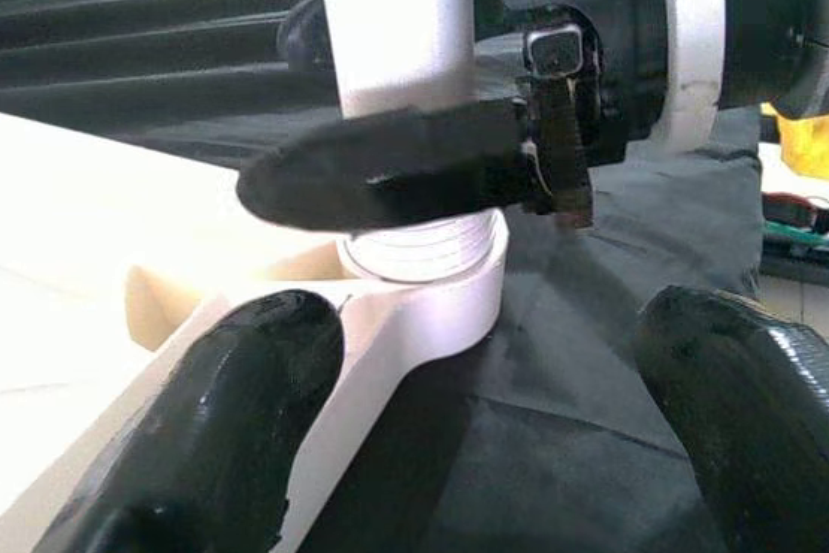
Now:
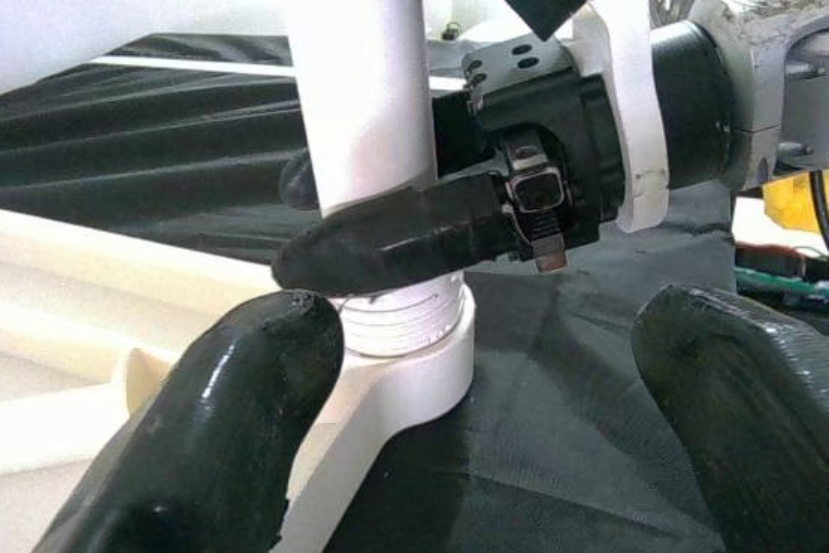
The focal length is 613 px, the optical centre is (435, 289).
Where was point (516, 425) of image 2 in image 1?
[529, 344]
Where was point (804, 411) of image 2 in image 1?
on the gripper
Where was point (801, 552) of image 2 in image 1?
on the gripper
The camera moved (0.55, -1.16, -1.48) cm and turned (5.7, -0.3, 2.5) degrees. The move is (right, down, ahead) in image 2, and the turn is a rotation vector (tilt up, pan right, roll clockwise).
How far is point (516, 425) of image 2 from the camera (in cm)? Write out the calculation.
Same point in image 1: (529, 344)
Lens distortion: small
Corrected for the turn = (529, 344) rotated by (-5.7, 0.3, -2.5) degrees = (537, 402)
Disparity in y = 402 − 425 = -23 px
Pixels from centre = 402 − 289 = 113 px
Depth = (focal length × move down − pixels from centre × move ahead) ÷ disparity = (613 × (-1.16) − 113 × (-1.48)) ÷ (-23) = (-711.08 − (-167.24)) ÷ (-23) = -543.84 ÷ (-23) = 23.6 cm
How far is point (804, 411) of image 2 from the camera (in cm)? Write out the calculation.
Same point in image 1: it moves with the camera, so can't triangulate
Estimated depth ≈ 6.3 cm
